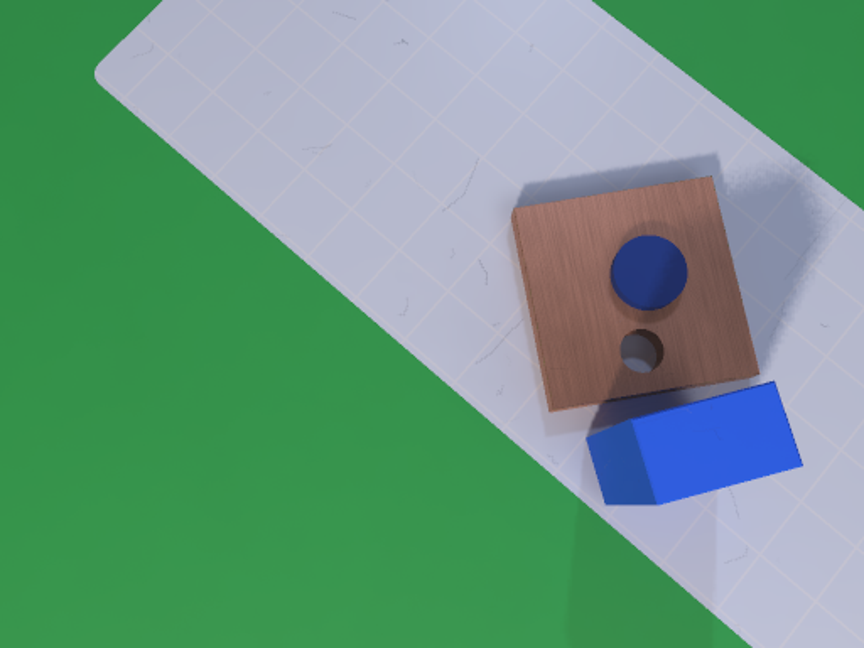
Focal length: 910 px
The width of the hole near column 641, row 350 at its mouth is 0.02 m.
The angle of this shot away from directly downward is 11 degrees.
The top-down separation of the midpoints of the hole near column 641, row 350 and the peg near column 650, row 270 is 0.04 m.
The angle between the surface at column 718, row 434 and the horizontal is 0 degrees.
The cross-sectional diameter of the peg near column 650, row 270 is 0.04 m.
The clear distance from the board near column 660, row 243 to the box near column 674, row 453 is 0.01 m.
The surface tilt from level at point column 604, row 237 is 0 degrees.
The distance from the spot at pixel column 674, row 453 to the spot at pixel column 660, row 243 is 0.13 m.
